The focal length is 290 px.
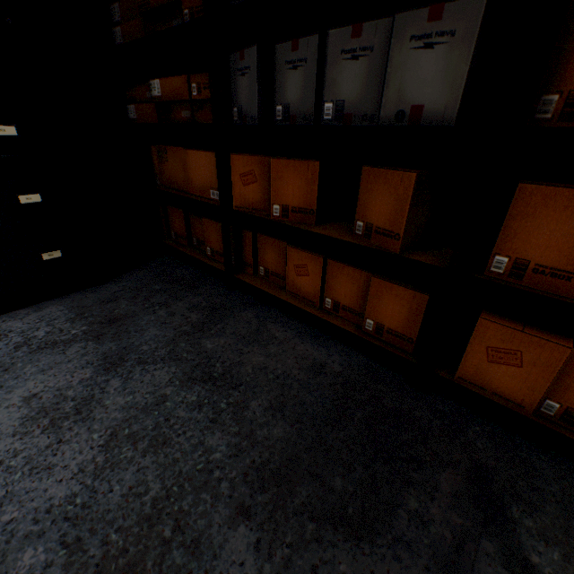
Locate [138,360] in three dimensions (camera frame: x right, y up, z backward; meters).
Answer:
(-0.67, -0.33, -1.30)

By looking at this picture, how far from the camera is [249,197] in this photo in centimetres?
154

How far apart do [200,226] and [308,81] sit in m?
1.28

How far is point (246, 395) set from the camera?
3.75 ft

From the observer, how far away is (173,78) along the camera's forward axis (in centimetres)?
162

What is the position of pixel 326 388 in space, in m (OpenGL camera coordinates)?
(0.16, -0.42, -1.18)

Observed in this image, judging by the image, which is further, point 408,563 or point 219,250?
point 219,250

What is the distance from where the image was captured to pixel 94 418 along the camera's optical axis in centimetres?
103

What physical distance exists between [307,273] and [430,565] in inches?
43.7

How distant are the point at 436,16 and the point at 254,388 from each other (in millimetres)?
1329

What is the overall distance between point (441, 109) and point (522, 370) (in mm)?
852

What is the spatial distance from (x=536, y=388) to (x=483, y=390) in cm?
15

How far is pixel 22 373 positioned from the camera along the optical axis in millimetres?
1212

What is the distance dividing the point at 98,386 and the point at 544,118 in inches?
67.0

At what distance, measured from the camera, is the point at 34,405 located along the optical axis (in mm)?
1074

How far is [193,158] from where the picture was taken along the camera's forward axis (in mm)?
1777

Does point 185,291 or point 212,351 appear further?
point 185,291

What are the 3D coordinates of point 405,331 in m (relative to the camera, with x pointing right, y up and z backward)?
(0.49, -0.18, -1.19)

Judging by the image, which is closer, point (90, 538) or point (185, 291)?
point (90, 538)

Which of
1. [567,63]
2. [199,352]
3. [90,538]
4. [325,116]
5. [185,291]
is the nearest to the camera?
[567,63]

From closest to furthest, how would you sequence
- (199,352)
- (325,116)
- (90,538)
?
(90,538) → (325,116) → (199,352)

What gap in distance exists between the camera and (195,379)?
121 cm

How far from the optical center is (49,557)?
698 mm
